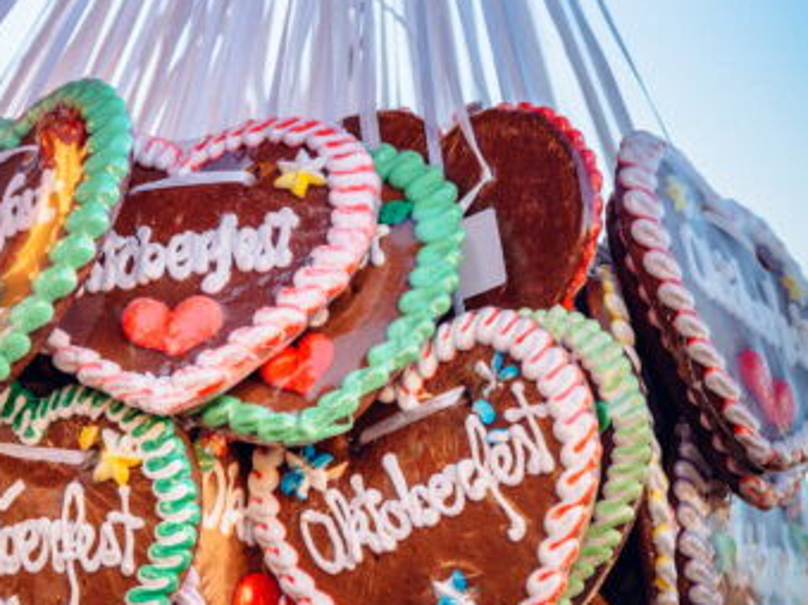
Give me the longest visible dimension of the red candy heart at column 172, row 325. (in millimeters)
That's around 42 millimetres.
Let me check the distance from the gingerbread heart at column 444, row 503 to the red candy heart at column 172, row 325. (in millimeters)
Looks like 141 millimetres.
In this picture, how far from the camera is the red candy heart at column 172, row 325 (millimeters)?
Somewhere near 1086 millimetres.
the depth at the gingerbread heart at column 444, row 503 (millimeters)?
Its depth is about 1097 millimetres.
